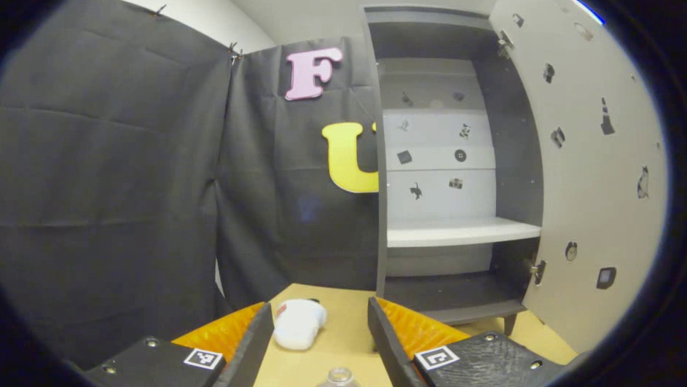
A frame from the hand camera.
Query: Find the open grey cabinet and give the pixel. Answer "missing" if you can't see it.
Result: (438, 162)
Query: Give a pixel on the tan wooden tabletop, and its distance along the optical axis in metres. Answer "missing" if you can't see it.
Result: (358, 344), 0.544 m
